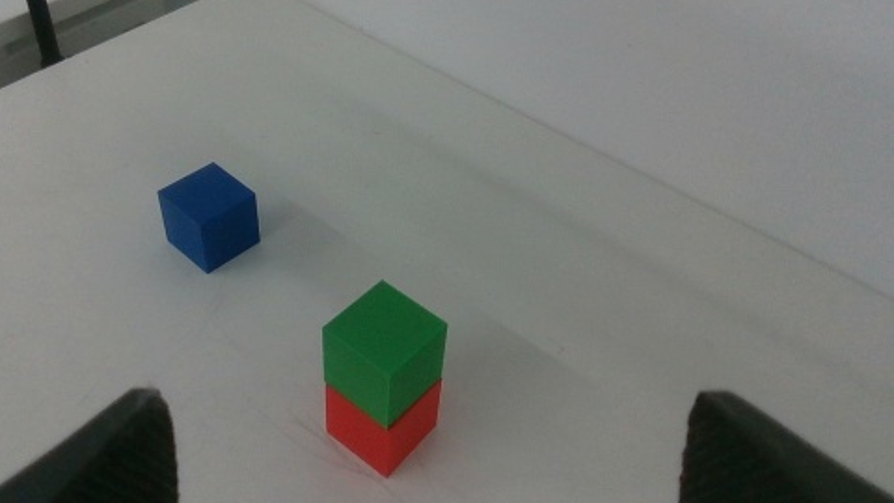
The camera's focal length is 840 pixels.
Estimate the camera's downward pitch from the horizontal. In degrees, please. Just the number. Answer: 45
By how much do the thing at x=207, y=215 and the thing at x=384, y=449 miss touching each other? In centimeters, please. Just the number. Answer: 15.6
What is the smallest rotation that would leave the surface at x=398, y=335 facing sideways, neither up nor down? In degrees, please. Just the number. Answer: 88
